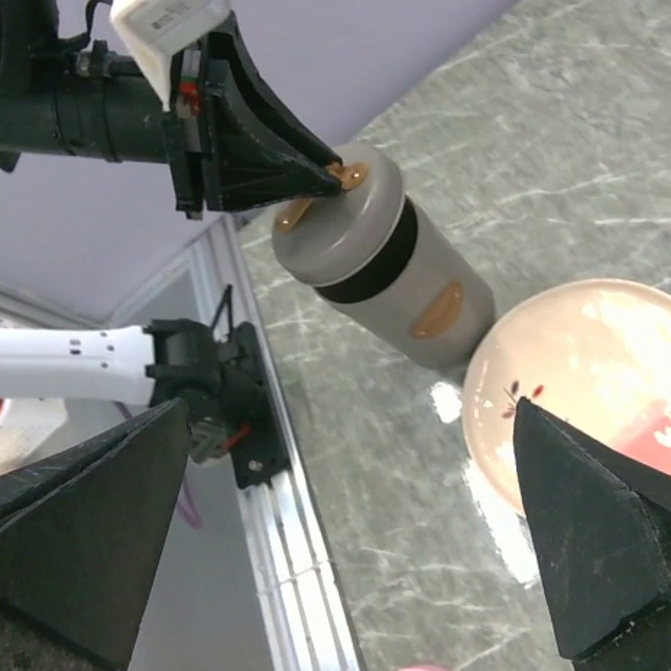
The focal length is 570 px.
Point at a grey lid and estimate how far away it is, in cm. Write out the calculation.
Location: (343, 230)
Edge pixels: (298, 278), (388, 157)
Size in the image = √((388 - 298)² + (278 - 157)²) = 151 px
Real size ≈ 10.2 cm
Distance from the camera = focal length · real size / size in the image = 570 · 10.2 / 151 = 38.5 cm
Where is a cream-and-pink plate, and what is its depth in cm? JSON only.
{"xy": [612, 355], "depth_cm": 45.7}
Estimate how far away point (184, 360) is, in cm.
54.3
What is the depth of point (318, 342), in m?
0.641
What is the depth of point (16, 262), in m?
0.764
